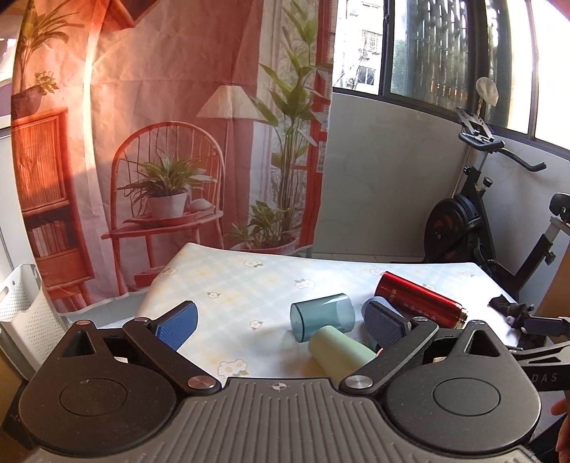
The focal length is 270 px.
As far as I can tell, the teal cup @ <322, 317> is 14.8 inches from the camera.
Point <468, 211> lies at roughly 42.3 inches from the camera.
From the lens, point <197, 199> is about 34.1 inches away.
